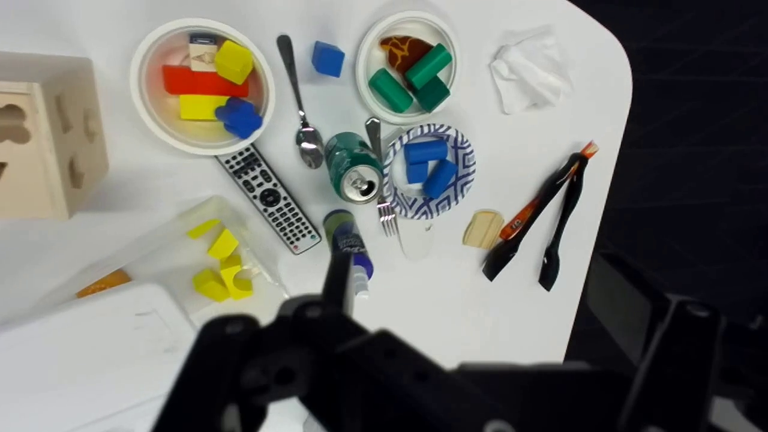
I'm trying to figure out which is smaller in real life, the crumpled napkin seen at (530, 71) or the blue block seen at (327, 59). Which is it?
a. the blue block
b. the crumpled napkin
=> a
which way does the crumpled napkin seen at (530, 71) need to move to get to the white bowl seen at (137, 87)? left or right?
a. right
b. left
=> b
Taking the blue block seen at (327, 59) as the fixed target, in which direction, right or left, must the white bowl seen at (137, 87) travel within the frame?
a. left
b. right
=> b
